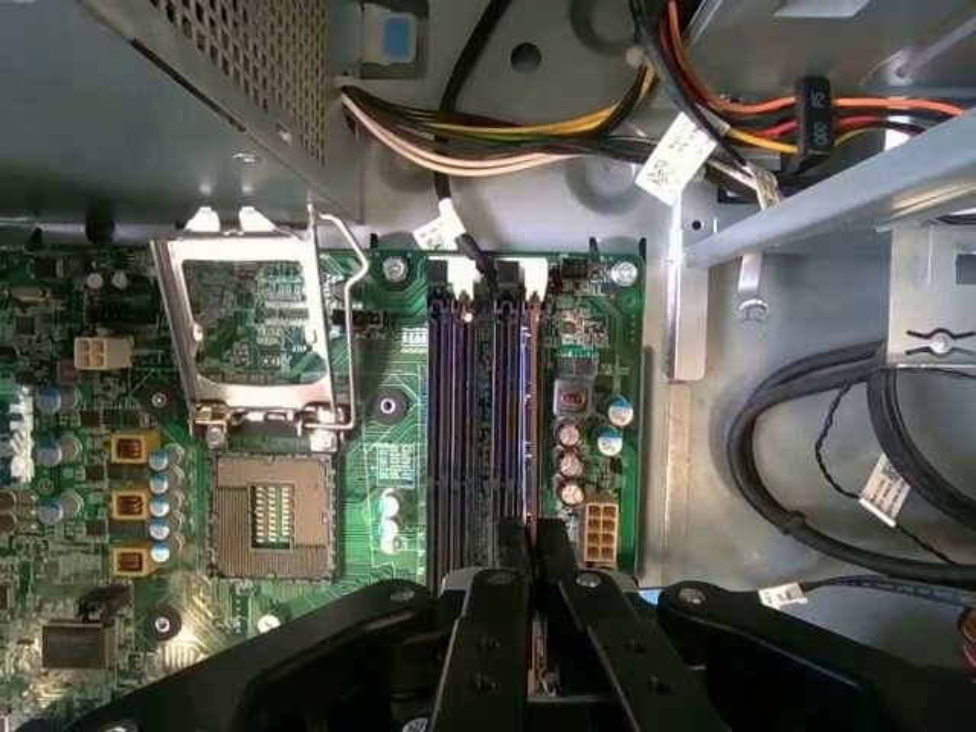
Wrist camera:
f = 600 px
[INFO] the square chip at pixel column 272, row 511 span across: 3.8 centimeters.
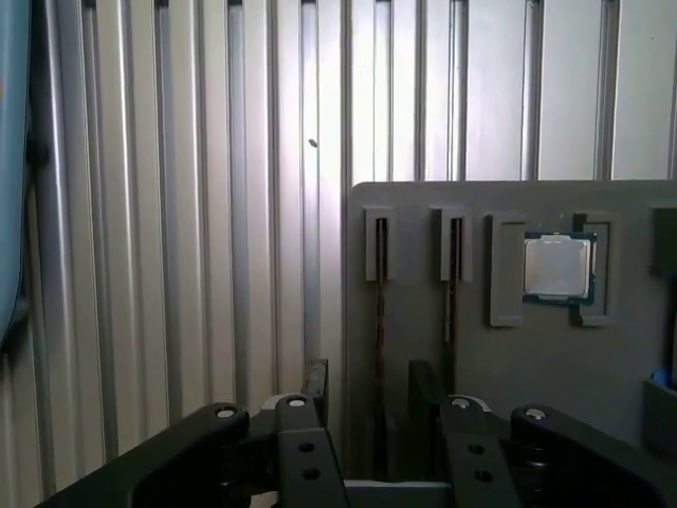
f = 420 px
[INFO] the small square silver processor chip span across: 3.2 centimeters.
